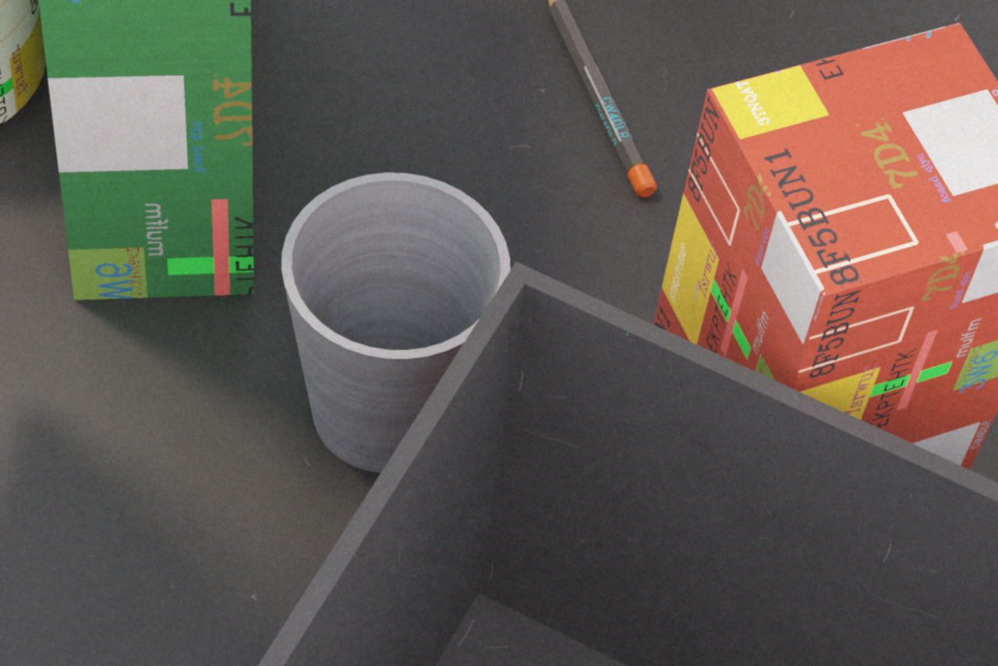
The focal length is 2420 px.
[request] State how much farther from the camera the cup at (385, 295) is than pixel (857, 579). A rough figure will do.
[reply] 135 millimetres
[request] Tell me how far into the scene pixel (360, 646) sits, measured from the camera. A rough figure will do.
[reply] 621 millimetres
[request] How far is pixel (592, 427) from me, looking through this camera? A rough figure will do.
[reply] 652 millimetres
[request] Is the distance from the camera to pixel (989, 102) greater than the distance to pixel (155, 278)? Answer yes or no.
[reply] no
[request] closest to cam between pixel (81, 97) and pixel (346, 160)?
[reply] pixel (81, 97)
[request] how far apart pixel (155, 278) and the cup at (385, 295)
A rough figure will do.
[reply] 79 millimetres
